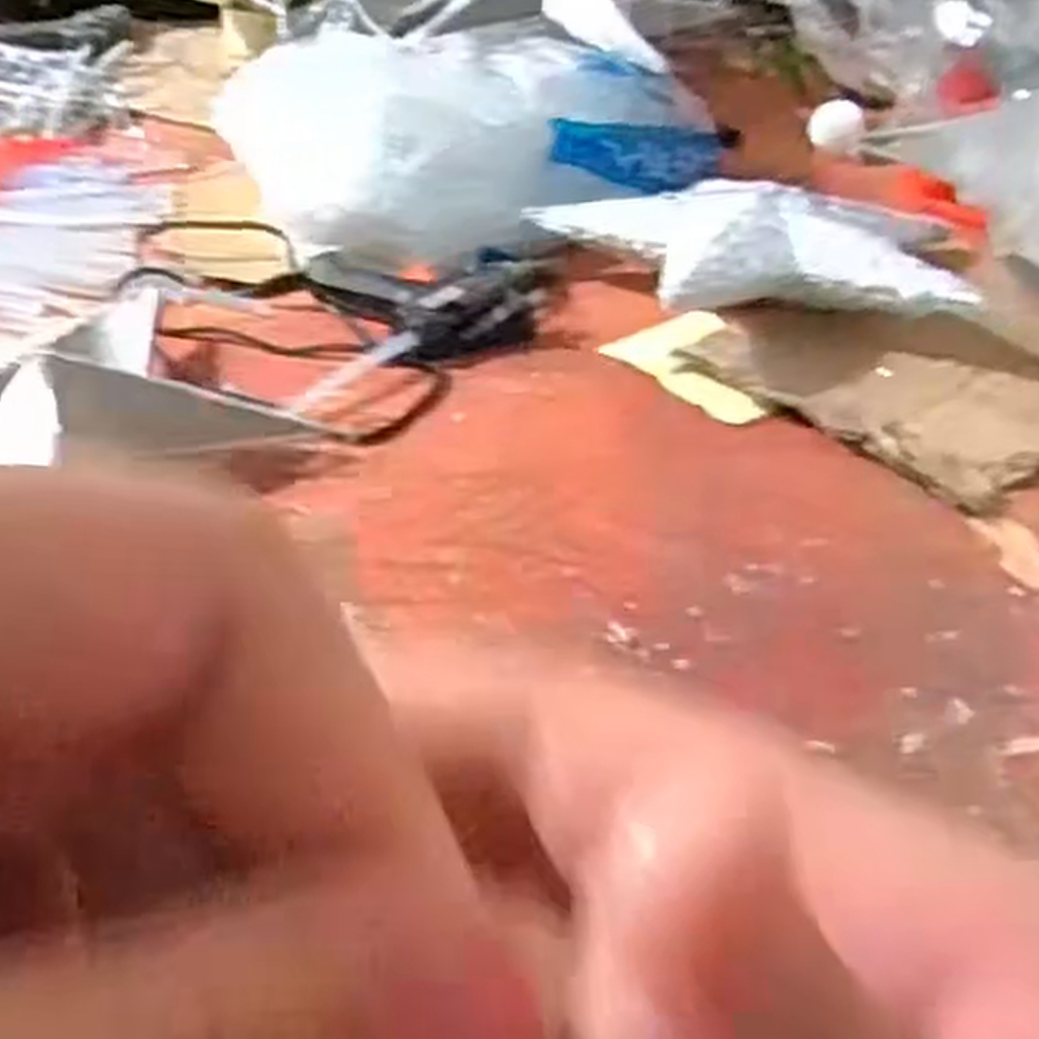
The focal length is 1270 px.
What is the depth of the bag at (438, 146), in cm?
87.2
